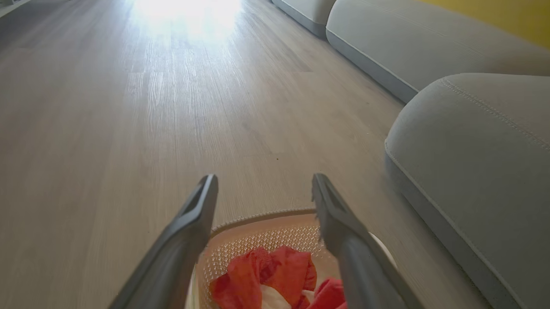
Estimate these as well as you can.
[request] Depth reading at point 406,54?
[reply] Estimated at 1.020 m.
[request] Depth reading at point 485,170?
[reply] Estimated at 0.437 m.
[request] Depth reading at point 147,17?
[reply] Estimated at 1.633 m.
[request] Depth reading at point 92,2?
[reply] Estimated at 1.789 m.
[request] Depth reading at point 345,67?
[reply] Estimated at 1.401 m.
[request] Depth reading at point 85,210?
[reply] Estimated at 0.541 m.
